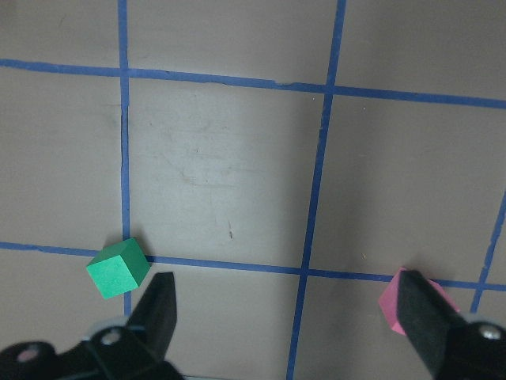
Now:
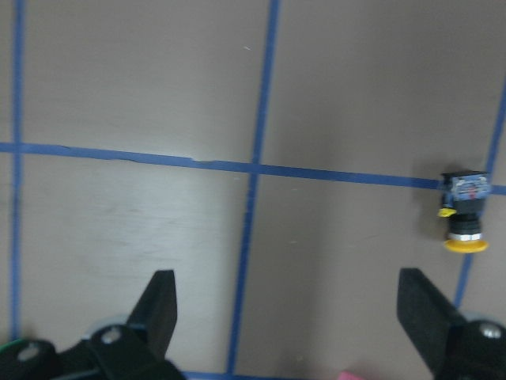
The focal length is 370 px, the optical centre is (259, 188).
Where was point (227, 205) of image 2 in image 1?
[304, 122]
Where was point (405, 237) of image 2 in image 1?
[459, 151]
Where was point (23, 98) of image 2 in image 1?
[130, 28]
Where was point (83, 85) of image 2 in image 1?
[182, 15]
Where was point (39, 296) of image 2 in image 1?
[144, 202]
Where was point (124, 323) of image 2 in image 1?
on the gripper
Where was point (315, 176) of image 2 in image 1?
[382, 96]
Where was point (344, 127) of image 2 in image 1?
[410, 50]
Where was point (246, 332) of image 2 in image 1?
[316, 234]
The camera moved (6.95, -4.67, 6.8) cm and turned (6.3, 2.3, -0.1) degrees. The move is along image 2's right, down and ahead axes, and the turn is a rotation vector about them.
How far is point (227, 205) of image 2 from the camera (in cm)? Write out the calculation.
Same point in image 1: (304, 122)
Lens distortion: small
Corrected for the turn = (304, 122) rotated by (-6.3, -2.3, 0.1) degrees = (289, 164)
Shift in x = 289 - 227 = 62 px
Pixels from centre = 289 - 259 = 30 px
Depth = (focal length · move right - pixels from centre · move ahead) / shift = (370 · 6.95 - 30 · 6.8) / 62 = (2571.5 - 204) / 62 = 2367.5 / 62 = 38.2 cm
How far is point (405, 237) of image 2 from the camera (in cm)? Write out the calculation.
Same point in image 1: (459, 151)
Lens distortion: small
Corrected for the turn = (459, 151) rotated by (-6.3, -2.3, 0.1) degrees = (439, 192)
Shift in y = 192 - 237 = -45 px
Pixels from centre = 192 - 188 = 4 px
Depth = (focal length · move down - pixels from centre · move ahead) / shift = (370 · (-4.67) - 4 · 6.8) / (-45) = (-1727.9 - 27.2) / (-45) = -1755.1 / (-45) = 39.0 cm
